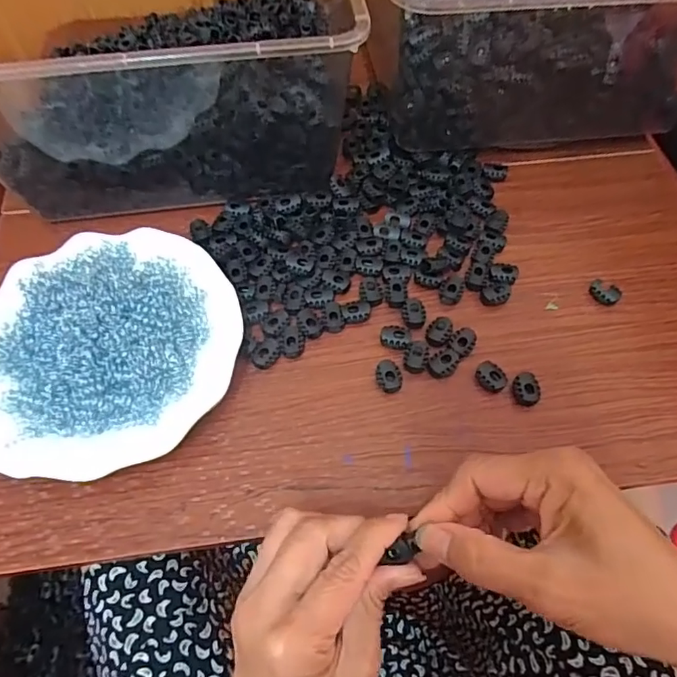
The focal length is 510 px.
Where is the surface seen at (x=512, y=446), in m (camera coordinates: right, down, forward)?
(0.114, 0.071, 0.336)

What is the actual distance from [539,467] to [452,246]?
0.220 metres

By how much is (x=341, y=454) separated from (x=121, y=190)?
0.888 feet

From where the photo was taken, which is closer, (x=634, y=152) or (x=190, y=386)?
(x=190, y=386)

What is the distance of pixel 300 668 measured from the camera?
0.693 feet

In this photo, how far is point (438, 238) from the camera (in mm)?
420

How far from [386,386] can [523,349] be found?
10.7 centimetres

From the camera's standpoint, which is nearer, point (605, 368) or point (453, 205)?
point (605, 368)

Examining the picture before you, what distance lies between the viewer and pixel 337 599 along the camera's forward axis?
224 mm

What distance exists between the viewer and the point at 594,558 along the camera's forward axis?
209mm

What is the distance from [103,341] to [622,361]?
1.178 ft

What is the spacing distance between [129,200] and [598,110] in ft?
1.309

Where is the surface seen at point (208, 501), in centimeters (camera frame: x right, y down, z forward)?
(-8.2, 10.2, 32.2)

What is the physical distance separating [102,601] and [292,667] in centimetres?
24.5

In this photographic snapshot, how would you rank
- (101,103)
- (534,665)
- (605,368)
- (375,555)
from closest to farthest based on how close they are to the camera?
(375,555) → (605,368) → (534,665) → (101,103)

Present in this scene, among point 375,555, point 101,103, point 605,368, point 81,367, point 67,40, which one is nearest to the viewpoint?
point 375,555

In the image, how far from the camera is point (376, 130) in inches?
18.53

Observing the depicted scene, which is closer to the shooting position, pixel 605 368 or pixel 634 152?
pixel 605 368

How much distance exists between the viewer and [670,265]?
0.409 metres

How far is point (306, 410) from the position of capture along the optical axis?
35.5cm

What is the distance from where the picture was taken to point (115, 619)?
0.378 meters

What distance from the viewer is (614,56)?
1.295 feet

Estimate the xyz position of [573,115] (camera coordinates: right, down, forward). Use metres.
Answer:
(0.196, -0.186, 0.426)
